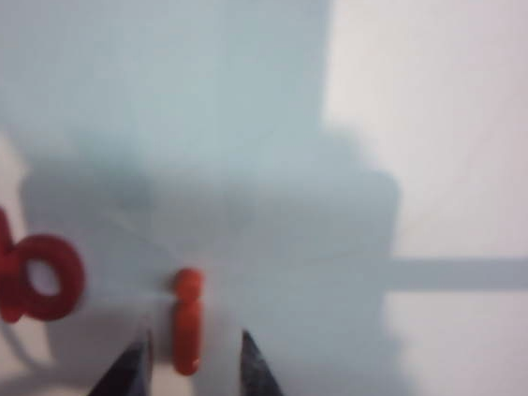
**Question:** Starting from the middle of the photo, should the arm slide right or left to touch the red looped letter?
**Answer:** Left.

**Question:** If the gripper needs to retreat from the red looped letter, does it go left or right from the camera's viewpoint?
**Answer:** Right.

